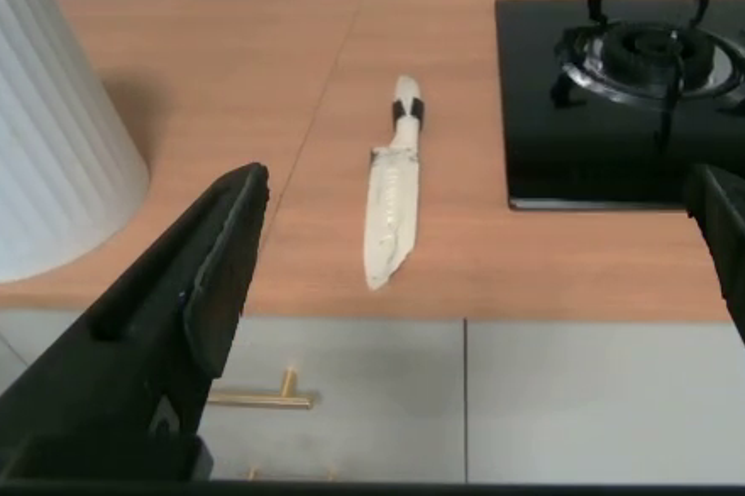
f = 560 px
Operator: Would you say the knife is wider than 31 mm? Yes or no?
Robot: yes
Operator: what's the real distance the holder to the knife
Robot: about 273 mm
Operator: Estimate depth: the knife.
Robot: about 466 mm
